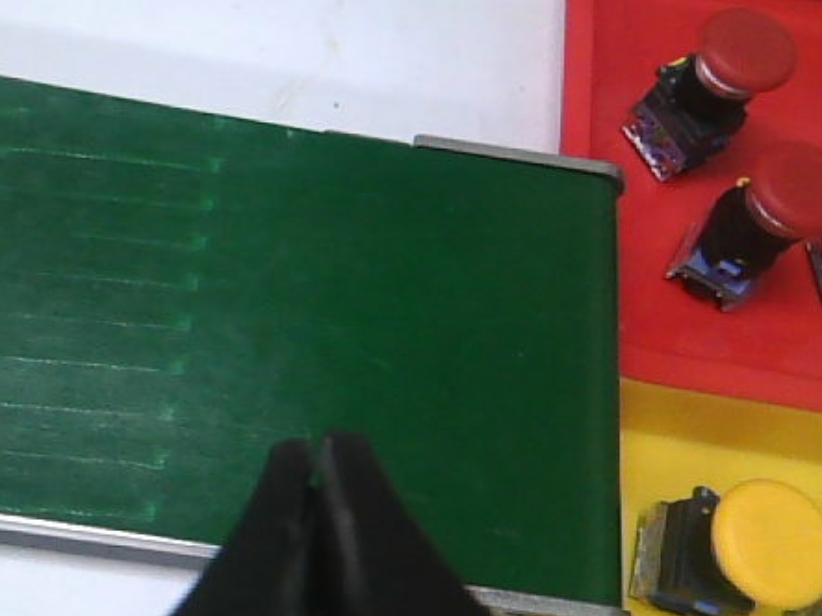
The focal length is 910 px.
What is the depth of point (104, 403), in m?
0.284
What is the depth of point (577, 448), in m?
0.294
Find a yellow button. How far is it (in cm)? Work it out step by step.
Location: (770, 533)
Edge pixels: (774, 481), (774, 605)
Apparent span = 605 - 481 = 124 px
Physical span ≈ 3.7 cm
Distance from the camera = focal length · physical span / apparent span = 910 · 3.7 / 124 = 27.2 cm
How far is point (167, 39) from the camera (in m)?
0.425
